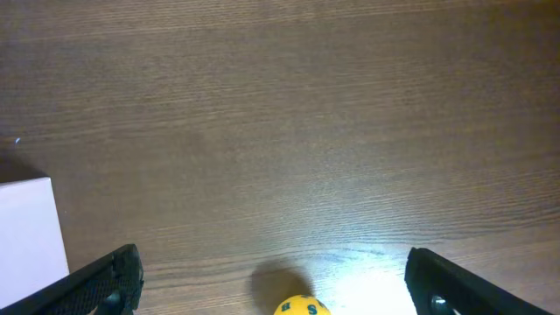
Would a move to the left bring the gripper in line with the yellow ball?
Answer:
no
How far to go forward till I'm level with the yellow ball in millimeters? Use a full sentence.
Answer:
The axial distance from the jaws to the yellow ball is 131 mm.
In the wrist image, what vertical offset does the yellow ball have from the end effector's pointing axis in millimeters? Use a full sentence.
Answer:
According to the wrist camera, the yellow ball sits relative to the claw's center line at 185 mm down.
